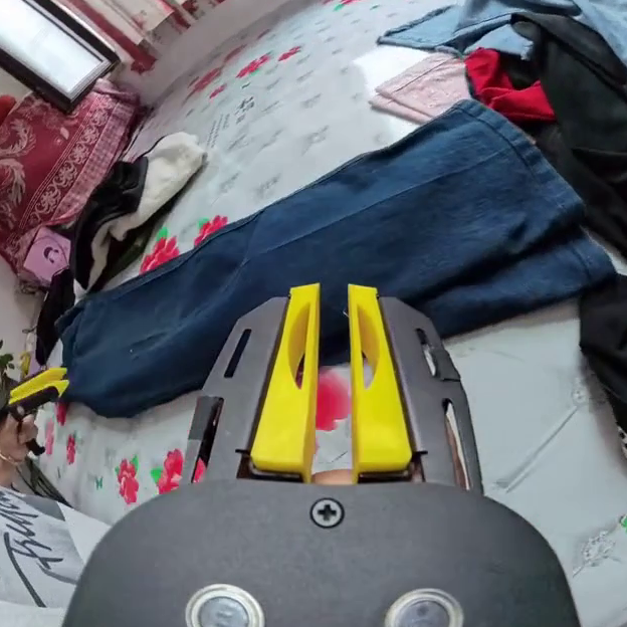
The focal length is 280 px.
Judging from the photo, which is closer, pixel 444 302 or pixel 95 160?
pixel 444 302

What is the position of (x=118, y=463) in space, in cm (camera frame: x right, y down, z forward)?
(-33.4, 26.1, 38.2)

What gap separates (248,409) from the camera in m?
0.07

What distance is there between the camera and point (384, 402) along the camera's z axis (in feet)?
0.24

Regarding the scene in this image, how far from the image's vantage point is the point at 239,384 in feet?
0.26

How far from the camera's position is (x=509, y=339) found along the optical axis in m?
0.19

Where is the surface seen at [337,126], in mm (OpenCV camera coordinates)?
(35, -283, 372)

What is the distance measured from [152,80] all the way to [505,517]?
1.84m

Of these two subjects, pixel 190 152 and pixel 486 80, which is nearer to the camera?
pixel 486 80

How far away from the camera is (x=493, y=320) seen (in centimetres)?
19.7

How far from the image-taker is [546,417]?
15.7 cm

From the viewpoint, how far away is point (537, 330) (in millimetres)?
179

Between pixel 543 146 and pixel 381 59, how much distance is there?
0.38 meters

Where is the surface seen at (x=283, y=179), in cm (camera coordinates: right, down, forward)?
(-4.4, -19.5, 38.4)

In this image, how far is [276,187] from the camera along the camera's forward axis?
1.261 ft

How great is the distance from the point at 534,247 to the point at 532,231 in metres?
0.01

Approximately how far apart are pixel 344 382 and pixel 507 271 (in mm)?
163

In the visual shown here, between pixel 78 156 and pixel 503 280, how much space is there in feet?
4.99

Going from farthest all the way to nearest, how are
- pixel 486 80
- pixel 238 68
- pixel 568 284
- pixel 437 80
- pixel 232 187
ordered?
pixel 238 68
pixel 232 187
pixel 437 80
pixel 486 80
pixel 568 284

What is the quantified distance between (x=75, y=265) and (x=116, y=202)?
0.21 meters

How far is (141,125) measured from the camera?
1.13 metres

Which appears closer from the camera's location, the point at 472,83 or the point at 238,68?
the point at 472,83

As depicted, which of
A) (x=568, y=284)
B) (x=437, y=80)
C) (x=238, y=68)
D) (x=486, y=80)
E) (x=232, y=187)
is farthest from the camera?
(x=238, y=68)
